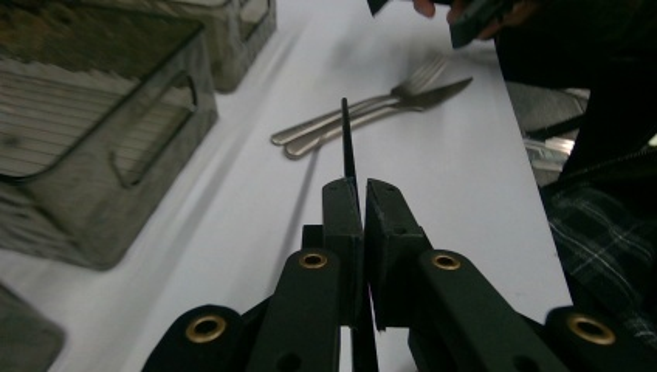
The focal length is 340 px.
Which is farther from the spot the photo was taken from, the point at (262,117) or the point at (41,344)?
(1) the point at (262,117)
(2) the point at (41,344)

(1)

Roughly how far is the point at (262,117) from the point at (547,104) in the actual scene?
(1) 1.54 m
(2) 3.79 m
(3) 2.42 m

(1)

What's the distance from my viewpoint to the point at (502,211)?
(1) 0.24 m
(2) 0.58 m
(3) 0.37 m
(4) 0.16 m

(1)

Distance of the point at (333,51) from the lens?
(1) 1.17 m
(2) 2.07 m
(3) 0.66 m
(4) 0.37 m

(4)

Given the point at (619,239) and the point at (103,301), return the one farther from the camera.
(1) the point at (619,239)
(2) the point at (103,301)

(1)

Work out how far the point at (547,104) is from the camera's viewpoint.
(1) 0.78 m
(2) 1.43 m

(2)

